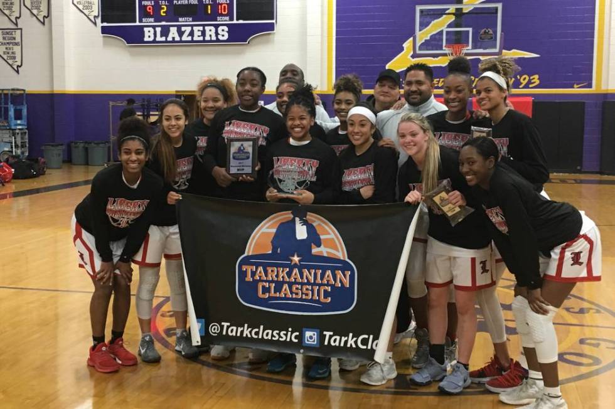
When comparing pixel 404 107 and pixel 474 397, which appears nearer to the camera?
pixel 474 397

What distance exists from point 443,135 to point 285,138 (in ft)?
3.21

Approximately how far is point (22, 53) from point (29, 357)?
1492cm

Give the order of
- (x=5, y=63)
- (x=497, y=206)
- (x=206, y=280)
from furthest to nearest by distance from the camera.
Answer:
(x=5, y=63), (x=206, y=280), (x=497, y=206)

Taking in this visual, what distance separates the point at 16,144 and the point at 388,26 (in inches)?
376

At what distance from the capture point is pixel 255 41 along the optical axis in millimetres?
15609

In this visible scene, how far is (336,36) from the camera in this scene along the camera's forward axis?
15.1m

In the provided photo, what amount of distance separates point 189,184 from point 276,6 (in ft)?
39.9

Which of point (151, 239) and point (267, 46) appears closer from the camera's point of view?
point (151, 239)

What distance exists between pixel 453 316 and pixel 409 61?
11814mm

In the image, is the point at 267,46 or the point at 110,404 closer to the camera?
the point at 110,404

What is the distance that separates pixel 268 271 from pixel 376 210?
2.31ft

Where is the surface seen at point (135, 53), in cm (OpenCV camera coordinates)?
(-435, -383, 1631)

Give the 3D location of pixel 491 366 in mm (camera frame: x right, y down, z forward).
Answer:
(1055, 929, 3695)

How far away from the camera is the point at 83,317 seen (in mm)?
4781

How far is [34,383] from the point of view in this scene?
3.55 metres

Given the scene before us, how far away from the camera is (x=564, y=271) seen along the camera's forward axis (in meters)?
3.14

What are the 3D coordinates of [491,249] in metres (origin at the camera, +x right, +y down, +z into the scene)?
(1.02, 0.25, 3.59)

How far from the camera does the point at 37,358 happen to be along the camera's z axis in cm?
395

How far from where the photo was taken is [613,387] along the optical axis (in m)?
3.56

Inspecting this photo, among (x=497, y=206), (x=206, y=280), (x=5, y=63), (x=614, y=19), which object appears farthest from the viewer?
(x=5, y=63)

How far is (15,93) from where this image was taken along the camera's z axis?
16828mm

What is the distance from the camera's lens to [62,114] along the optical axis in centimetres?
1684
